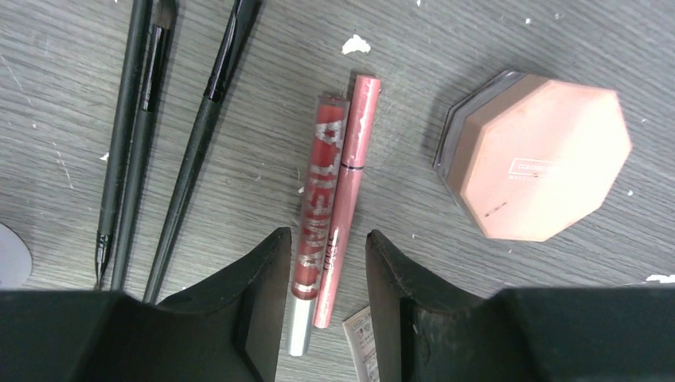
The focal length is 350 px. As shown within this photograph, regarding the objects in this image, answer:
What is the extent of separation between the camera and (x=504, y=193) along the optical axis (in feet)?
0.430

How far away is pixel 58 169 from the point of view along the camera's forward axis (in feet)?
0.448

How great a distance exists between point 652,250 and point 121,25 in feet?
0.926

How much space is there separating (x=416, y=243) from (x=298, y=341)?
7.8 centimetres

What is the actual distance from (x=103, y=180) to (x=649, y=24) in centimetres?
23.2

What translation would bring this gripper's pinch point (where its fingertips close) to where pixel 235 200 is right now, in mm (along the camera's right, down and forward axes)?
(-40, -16, 2)

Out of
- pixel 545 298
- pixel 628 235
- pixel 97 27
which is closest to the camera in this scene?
pixel 545 298

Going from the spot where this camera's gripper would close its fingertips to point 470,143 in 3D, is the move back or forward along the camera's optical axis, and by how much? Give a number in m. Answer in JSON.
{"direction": "back", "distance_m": 0.024}

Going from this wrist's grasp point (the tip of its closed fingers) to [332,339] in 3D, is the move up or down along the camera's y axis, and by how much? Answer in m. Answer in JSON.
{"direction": "down", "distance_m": 0.064}

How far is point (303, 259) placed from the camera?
0.153 metres

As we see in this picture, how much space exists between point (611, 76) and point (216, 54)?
0.164m

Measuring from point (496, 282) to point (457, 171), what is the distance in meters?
0.092

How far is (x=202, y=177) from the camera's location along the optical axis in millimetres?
145

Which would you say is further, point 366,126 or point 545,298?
point 366,126

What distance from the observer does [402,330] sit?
0.071 m

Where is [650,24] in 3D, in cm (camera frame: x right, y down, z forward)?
(12.9, -6.9, 13.9)

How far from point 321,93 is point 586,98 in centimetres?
9.4

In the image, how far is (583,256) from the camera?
7.51 inches

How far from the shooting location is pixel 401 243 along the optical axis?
17.2 cm

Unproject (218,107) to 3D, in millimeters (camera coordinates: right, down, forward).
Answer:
(-43, -33, 130)

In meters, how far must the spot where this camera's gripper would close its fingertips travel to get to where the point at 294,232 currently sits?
0.020

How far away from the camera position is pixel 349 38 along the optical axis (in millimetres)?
128

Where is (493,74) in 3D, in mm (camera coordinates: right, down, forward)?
(66, -50, 140)

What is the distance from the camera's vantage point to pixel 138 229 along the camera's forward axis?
0.499ft

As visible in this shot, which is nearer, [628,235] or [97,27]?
[97,27]

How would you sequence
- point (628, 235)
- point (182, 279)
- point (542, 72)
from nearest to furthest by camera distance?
point (542, 72) → point (182, 279) → point (628, 235)
